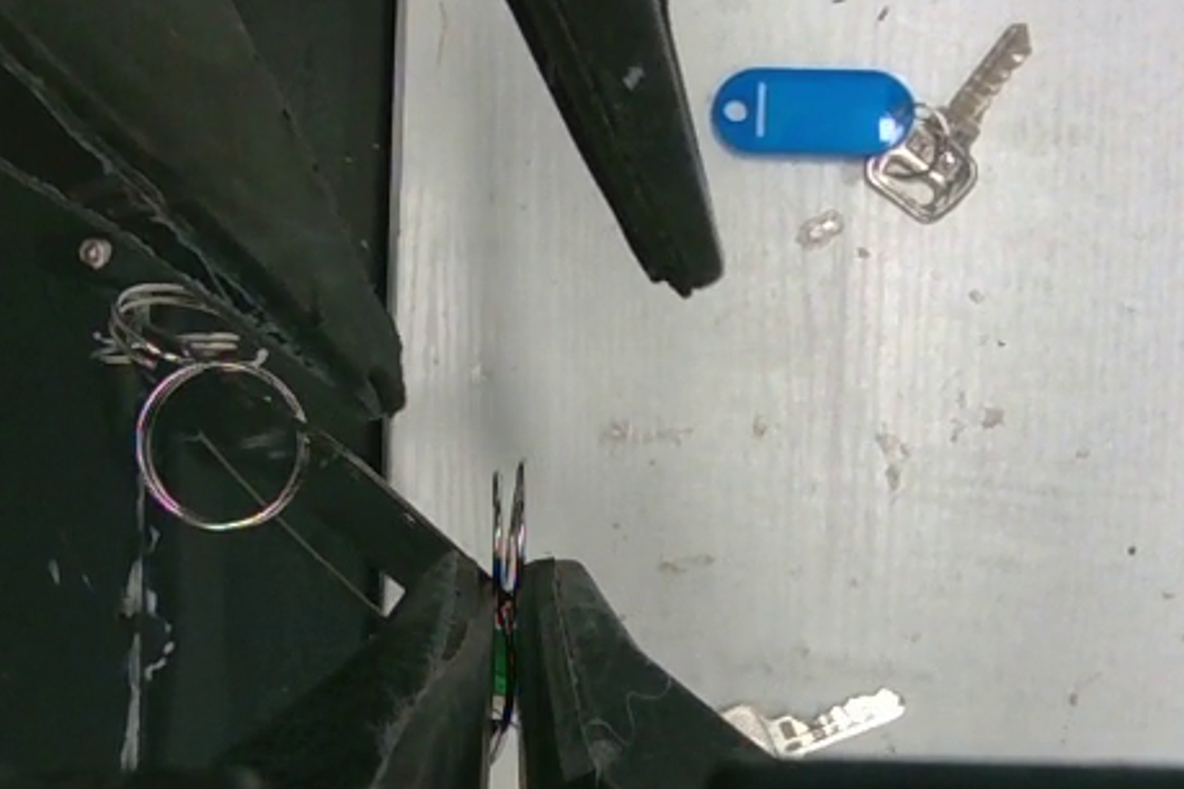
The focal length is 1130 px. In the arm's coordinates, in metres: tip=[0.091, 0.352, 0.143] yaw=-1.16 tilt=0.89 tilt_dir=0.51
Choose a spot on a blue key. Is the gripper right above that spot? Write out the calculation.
Blue key: at (788, 109)
Where the gripper would land: (575, 516)
Offset right in the image ~ 0.053 m
Offset up in the image ~ 0.102 m
Image right, in the arm's axes = (cos(yaw), sin(yaw)) = (cos(-1.16), sin(-1.16)) = (0.399, -0.917)
Image up, in the arm's axes = (-sin(yaw), cos(yaw)) = (0.917, 0.399)
Move = offset right * image right + offset up * image up = 0.053 * (0.399, -0.917) + 0.102 * (0.917, 0.399) = (0.115, -0.008) m
Goal = tip + move = (0.091, 0.352) + (0.115, -0.008) = (0.206, 0.344) m
Length of the move = sqrt(0.115**2 + (-0.008)**2) = 0.115 m
Lined up (within 0.02 m)? 0.115 >= 0.02, so no
